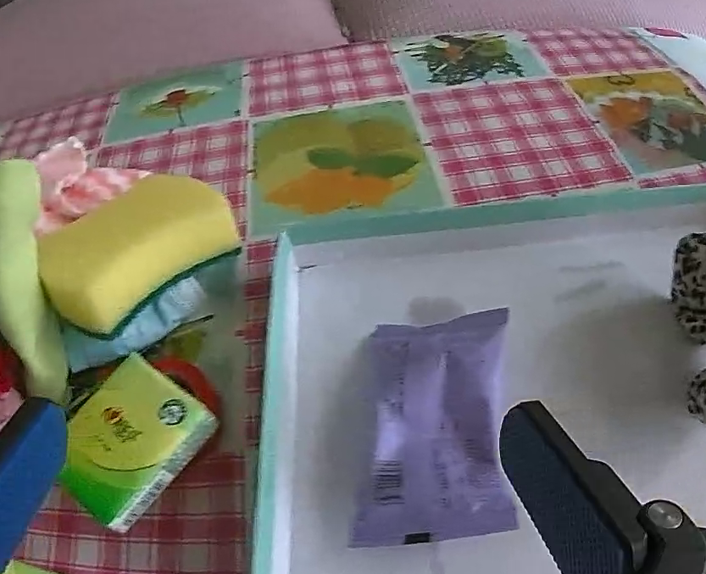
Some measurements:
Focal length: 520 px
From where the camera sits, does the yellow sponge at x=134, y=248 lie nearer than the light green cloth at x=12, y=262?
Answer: no
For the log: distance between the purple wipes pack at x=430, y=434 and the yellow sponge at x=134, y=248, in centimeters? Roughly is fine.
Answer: roughly 15 cm
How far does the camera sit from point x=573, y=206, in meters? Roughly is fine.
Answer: roughly 0.25 m
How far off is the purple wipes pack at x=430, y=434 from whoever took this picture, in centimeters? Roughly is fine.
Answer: roughly 20 cm
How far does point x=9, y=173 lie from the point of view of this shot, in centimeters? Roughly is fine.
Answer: roughly 17 cm
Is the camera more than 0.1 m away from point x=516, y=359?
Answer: yes
